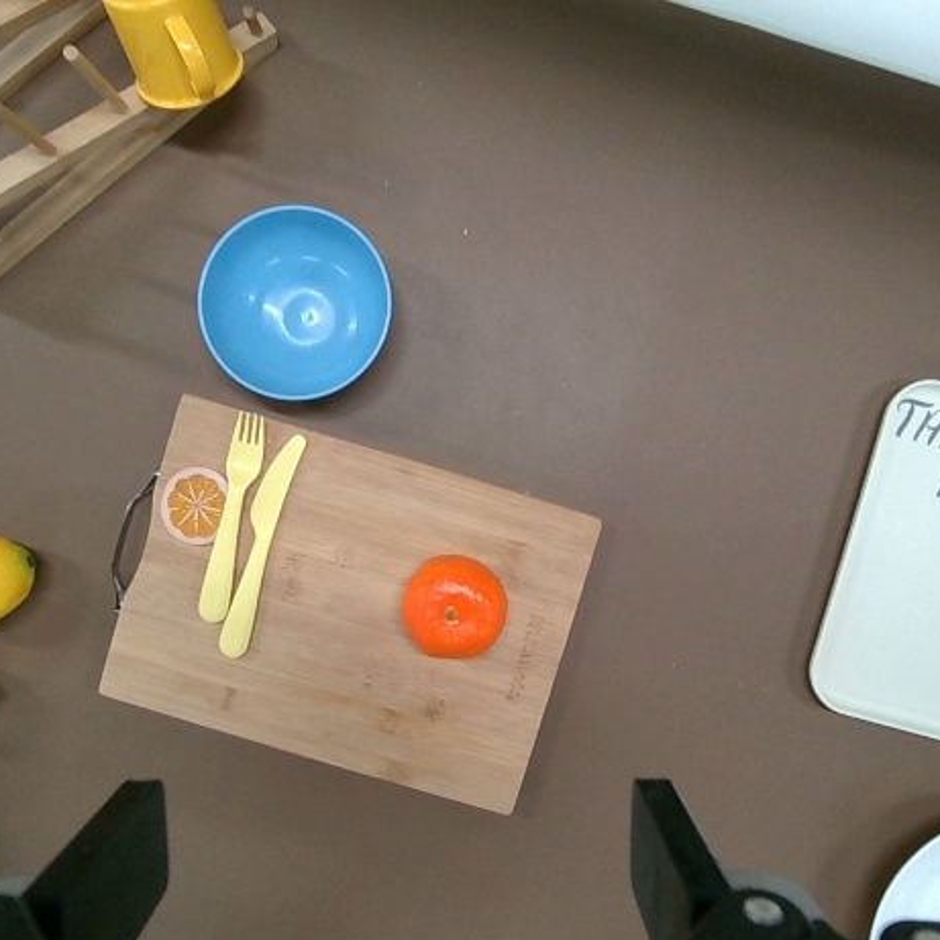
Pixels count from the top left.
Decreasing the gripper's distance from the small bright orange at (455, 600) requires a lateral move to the right.
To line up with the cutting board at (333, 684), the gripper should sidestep left.
